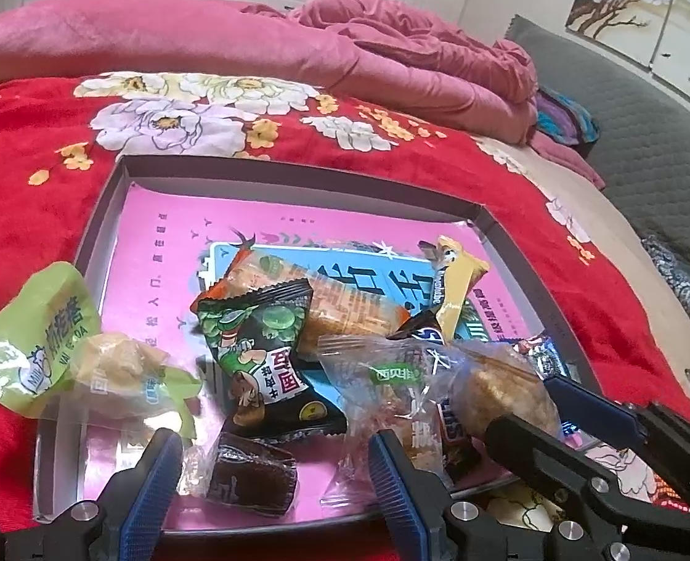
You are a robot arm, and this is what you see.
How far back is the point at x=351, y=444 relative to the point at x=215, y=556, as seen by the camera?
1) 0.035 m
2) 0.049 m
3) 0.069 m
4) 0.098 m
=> 1) 0.035 m
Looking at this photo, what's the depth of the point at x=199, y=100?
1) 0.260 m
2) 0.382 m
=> 2) 0.382 m
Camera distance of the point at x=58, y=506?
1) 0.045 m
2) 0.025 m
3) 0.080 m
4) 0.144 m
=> 3) 0.080 m
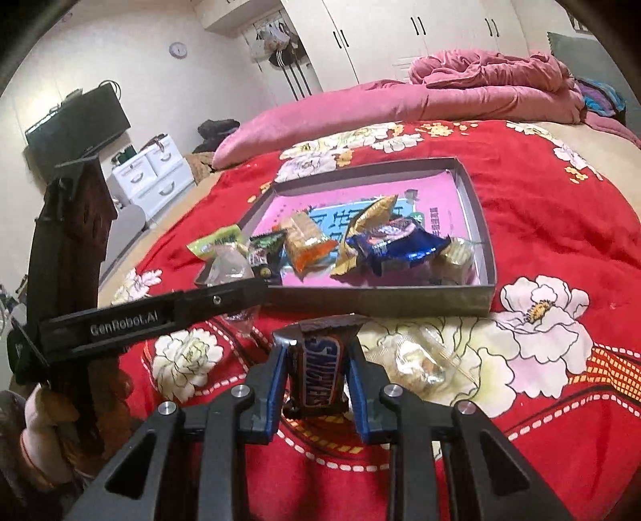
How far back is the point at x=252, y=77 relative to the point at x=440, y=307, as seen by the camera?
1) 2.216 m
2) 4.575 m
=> 1) 2.216 m
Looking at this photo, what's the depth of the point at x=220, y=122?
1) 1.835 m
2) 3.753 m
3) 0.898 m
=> 1) 1.835 m
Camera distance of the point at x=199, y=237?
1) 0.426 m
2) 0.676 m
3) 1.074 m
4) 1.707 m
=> 1) 0.426 m
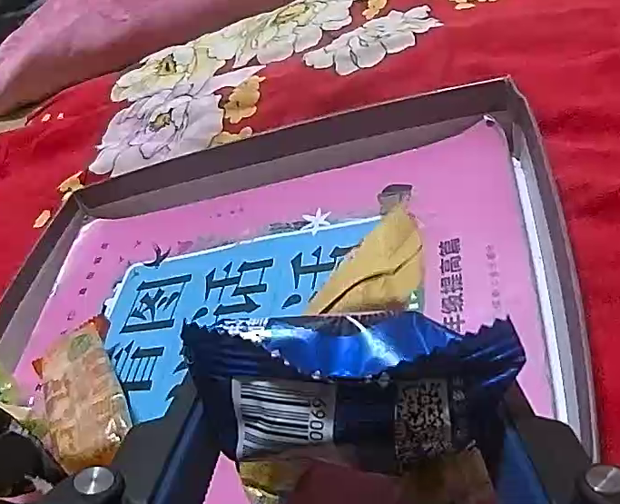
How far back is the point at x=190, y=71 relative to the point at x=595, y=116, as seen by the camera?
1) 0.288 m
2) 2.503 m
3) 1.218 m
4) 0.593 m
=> 1) 0.288 m
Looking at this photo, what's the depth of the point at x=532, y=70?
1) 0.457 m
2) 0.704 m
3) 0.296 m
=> 3) 0.296 m
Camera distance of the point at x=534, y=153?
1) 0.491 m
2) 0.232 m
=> 2) 0.232 m
